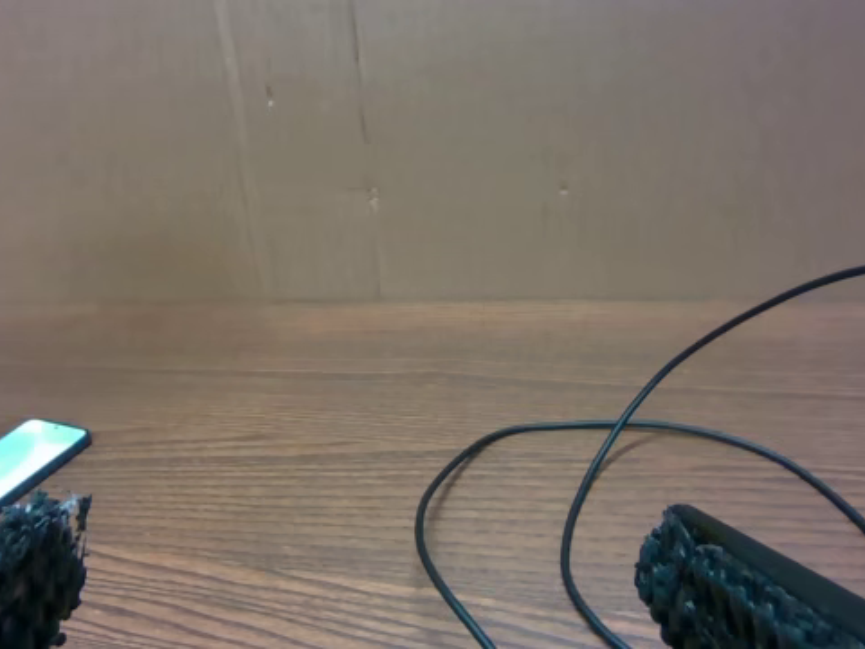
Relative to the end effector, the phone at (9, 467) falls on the left.
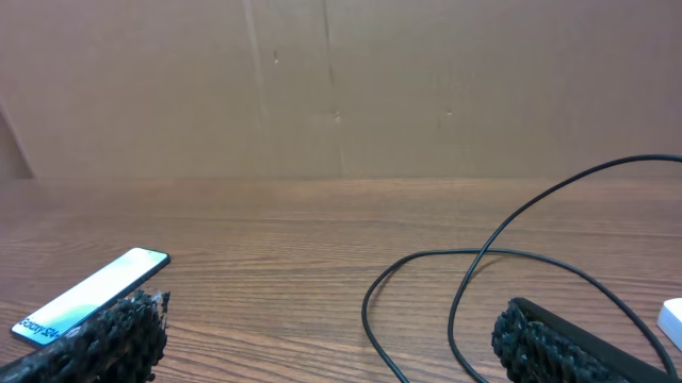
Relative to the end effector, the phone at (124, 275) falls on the left.
